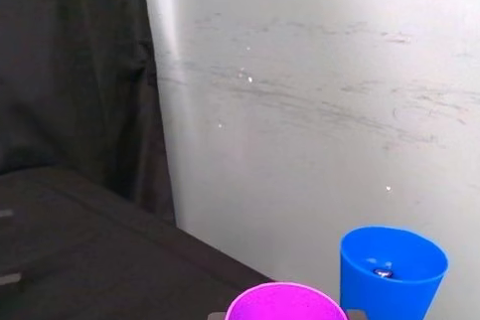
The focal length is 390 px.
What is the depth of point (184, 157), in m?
1.010
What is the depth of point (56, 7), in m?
0.702
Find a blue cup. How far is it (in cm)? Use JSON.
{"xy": [393, 269], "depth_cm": 26.3}
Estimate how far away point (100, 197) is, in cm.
68.6
